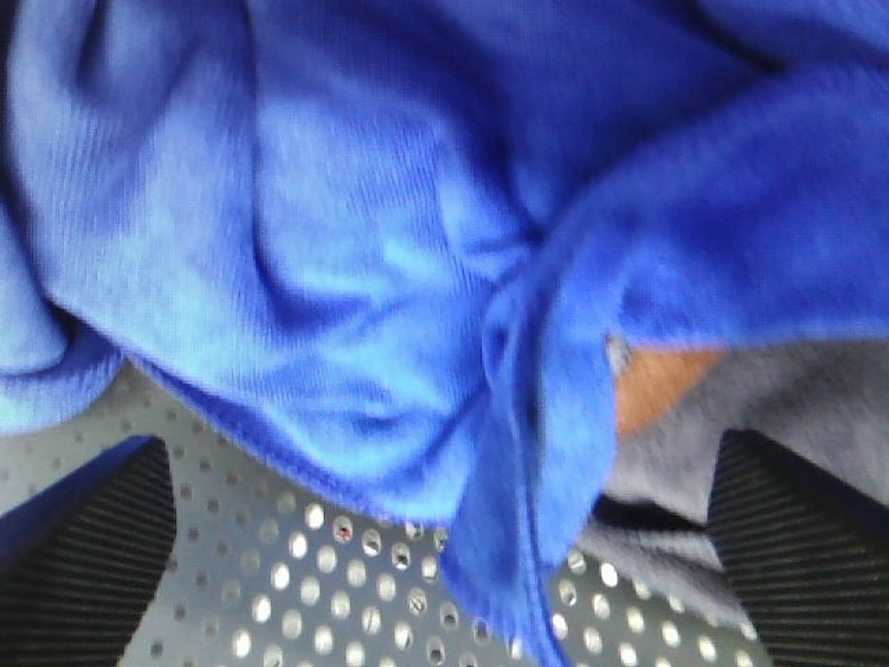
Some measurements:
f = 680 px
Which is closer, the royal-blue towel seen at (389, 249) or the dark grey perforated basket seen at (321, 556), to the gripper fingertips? The royal-blue towel.
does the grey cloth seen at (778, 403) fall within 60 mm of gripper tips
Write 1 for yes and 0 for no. 0
